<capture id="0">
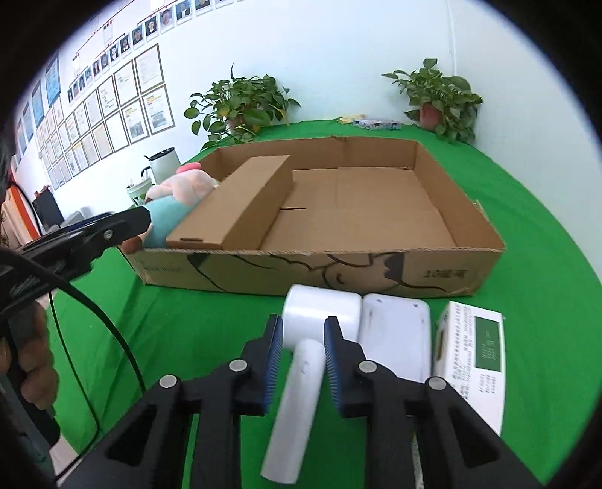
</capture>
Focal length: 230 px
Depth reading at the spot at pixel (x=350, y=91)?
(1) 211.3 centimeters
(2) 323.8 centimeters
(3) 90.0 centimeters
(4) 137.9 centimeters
(3) 90.0 centimeters
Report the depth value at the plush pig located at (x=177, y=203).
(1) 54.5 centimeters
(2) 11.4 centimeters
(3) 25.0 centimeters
(3) 25.0 centimeters
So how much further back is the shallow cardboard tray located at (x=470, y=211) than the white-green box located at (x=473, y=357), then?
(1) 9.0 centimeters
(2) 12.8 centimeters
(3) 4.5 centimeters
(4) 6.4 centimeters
(1) 9.0 centimeters
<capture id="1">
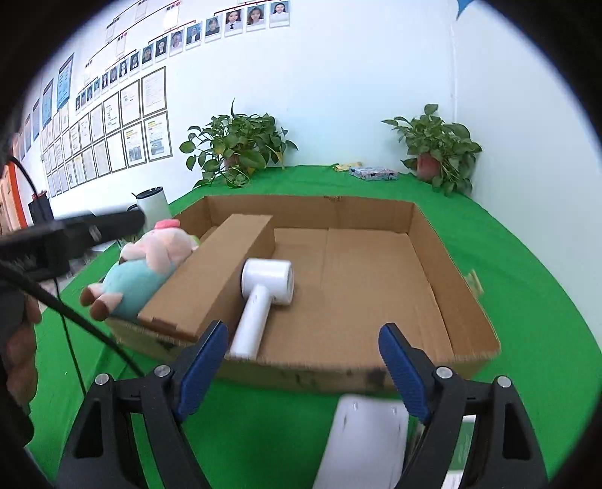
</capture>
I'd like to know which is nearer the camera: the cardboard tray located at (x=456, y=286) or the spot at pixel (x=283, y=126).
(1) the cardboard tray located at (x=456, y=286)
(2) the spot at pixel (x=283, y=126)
(1) the cardboard tray located at (x=456, y=286)
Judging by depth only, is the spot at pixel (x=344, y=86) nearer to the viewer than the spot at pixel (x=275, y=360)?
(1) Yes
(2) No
(2) No
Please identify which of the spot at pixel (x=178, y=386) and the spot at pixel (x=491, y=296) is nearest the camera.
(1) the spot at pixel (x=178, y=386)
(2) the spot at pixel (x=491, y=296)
(1) the spot at pixel (x=178, y=386)
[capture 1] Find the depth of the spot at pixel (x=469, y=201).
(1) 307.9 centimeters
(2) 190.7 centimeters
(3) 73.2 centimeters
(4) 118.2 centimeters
(3) 73.2 centimeters
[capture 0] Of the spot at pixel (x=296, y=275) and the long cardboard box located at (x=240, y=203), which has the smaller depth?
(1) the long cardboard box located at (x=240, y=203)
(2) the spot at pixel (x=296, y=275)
(2) the spot at pixel (x=296, y=275)
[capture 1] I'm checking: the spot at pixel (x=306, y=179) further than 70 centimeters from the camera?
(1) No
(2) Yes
(2) Yes
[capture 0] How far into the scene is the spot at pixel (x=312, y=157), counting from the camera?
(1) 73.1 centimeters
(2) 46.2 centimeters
(2) 46.2 centimeters
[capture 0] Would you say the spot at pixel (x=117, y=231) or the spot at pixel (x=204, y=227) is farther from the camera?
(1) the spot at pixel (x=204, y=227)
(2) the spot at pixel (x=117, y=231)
(1) the spot at pixel (x=204, y=227)
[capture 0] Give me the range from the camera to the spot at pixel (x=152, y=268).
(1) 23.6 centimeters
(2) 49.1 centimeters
(1) 23.6 centimeters
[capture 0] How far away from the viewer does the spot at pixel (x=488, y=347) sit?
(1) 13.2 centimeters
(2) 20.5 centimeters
(1) 13.2 centimeters
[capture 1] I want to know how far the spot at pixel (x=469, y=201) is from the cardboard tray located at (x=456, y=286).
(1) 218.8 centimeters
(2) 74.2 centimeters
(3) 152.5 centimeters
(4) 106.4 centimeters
(2) 74.2 centimeters
